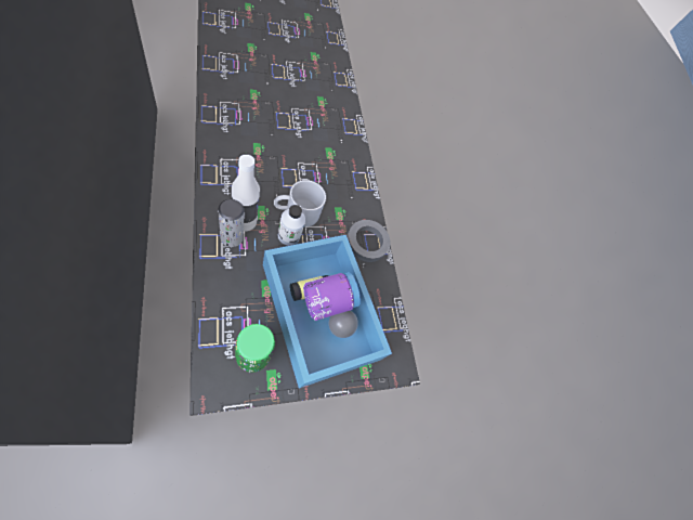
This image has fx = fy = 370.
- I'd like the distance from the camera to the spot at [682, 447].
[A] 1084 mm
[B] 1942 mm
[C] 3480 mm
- B
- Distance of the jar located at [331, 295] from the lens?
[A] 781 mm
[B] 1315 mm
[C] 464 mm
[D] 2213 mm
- A
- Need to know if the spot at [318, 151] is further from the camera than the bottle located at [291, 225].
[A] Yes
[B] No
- A
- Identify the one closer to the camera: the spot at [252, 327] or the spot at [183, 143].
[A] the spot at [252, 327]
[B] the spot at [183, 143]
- A
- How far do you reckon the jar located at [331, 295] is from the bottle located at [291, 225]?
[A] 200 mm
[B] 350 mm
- A
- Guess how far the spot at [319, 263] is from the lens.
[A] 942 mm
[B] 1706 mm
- A
